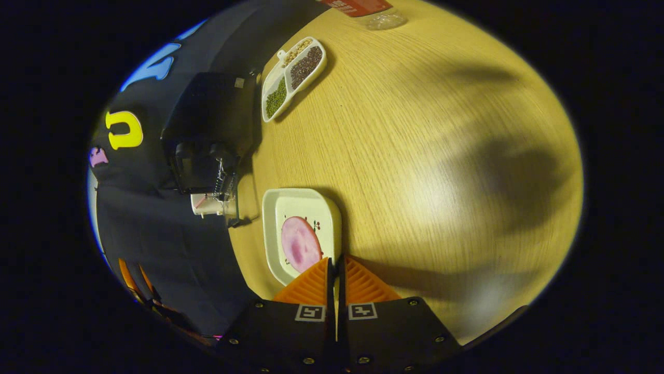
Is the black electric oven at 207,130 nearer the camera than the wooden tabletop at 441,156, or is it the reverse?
the wooden tabletop
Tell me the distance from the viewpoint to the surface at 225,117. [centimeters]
around 22.1 cm
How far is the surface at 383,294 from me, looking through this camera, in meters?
around 0.078 m
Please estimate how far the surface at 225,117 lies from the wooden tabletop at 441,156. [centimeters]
around 31.4 cm
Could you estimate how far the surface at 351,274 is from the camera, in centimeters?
around 10.6 cm
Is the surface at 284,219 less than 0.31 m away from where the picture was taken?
yep
